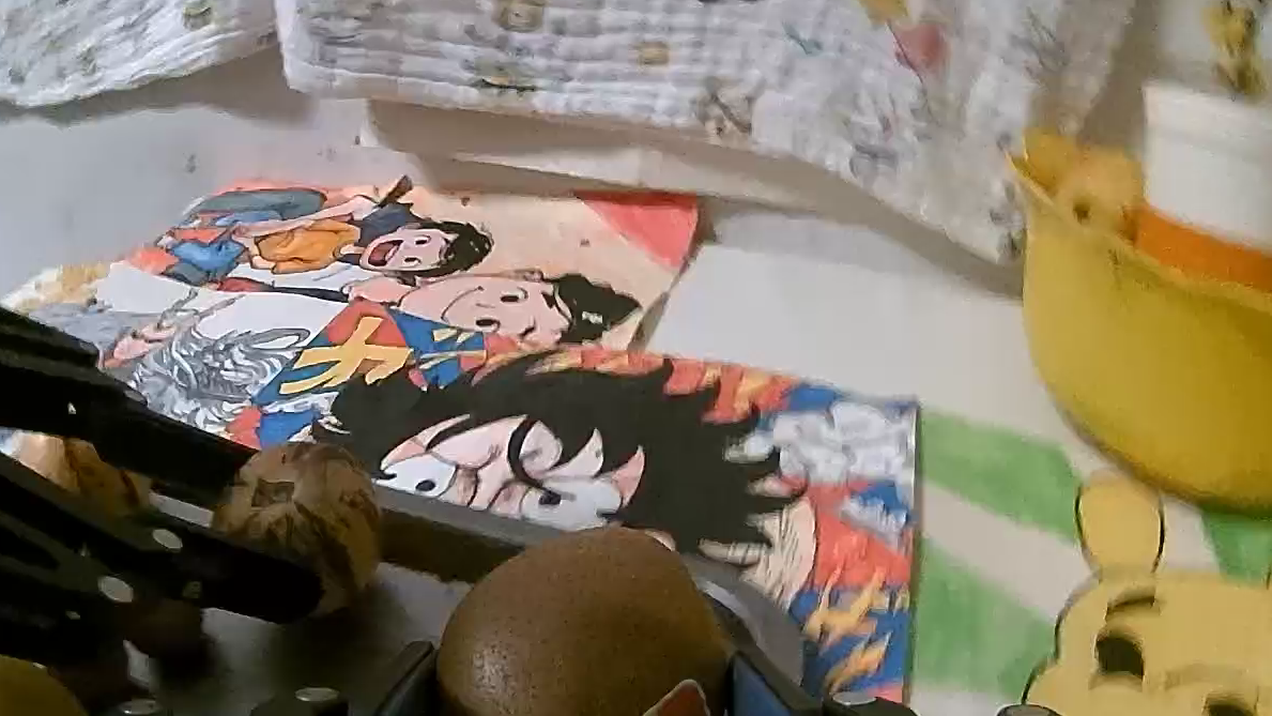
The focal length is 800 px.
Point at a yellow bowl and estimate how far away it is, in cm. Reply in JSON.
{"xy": [1221, 393], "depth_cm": 21.1}
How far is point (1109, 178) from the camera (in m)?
0.275
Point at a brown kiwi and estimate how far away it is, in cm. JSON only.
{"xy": [585, 658], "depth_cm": 12.6}
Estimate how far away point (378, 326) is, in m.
0.361
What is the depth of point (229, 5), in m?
0.428
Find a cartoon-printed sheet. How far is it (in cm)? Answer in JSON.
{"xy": [537, 272], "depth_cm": 42.4}
